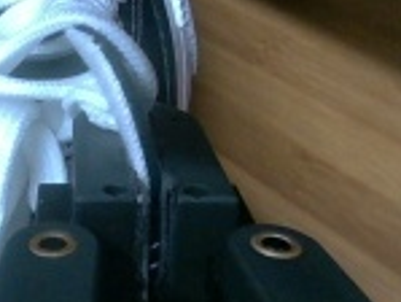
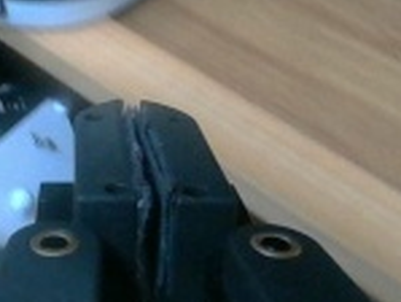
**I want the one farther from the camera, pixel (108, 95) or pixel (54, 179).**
Pixel (54, 179), by depth.

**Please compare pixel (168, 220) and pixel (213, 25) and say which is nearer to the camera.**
I'd say pixel (168, 220).

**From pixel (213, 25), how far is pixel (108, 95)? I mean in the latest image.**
It comes to 3.9 centimetres.

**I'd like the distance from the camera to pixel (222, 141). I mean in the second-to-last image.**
Looks like 20.2 centimetres.

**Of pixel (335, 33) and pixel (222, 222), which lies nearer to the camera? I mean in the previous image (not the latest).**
Pixel (222, 222) is in front.

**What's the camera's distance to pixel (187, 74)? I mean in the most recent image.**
Depth: 15.2 centimetres.

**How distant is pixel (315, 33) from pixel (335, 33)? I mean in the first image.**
Close to 0.7 centimetres.

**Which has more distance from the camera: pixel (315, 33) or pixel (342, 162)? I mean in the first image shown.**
Pixel (315, 33), it's more distant.

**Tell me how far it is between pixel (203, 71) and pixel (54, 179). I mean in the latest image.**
Roughly 6.2 centimetres in a straight line.

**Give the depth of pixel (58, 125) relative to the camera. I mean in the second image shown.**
About 20.3 centimetres from the camera.

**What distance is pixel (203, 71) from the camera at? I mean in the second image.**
The depth is 15.4 centimetres.

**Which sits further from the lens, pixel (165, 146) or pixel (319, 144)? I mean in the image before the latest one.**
pixel (319, 144)

